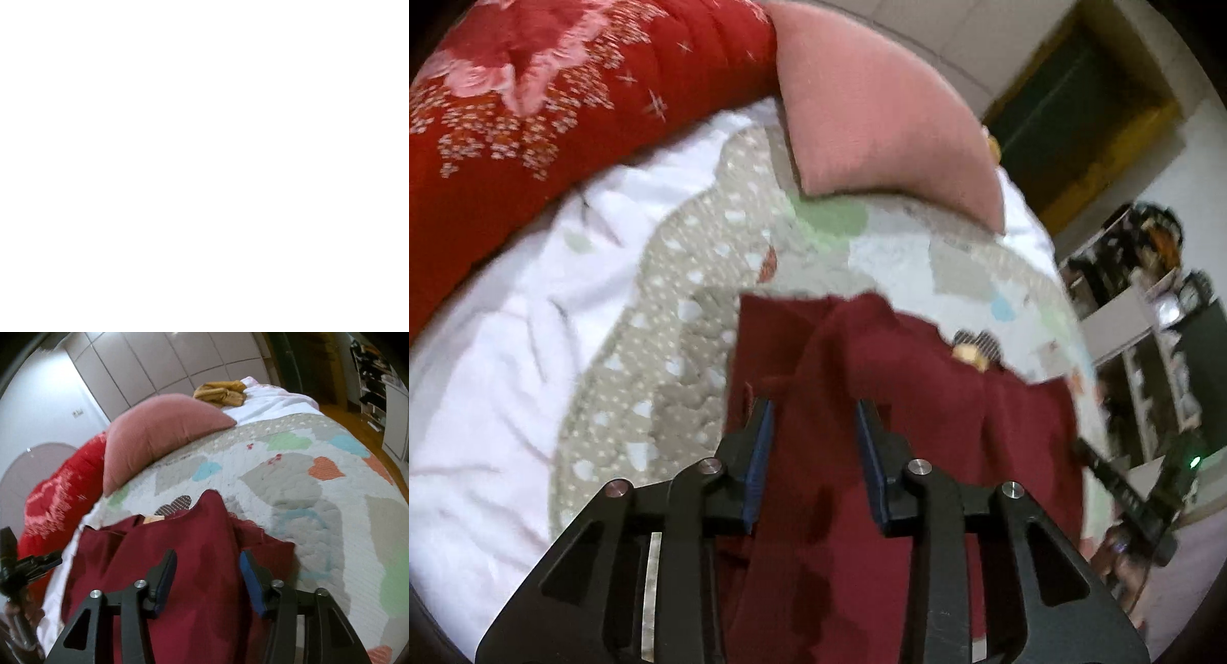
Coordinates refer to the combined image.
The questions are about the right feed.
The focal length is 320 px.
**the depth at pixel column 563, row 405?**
Estimated at 132 mm.

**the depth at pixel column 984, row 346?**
Estimated at 303 mm.

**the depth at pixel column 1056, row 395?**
Estimated at 266 mm.

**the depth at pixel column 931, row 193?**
Estimated at 353 mm.

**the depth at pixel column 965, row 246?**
Estimated at 381 mm.

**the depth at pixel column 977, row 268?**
Estimated at 366 mm.

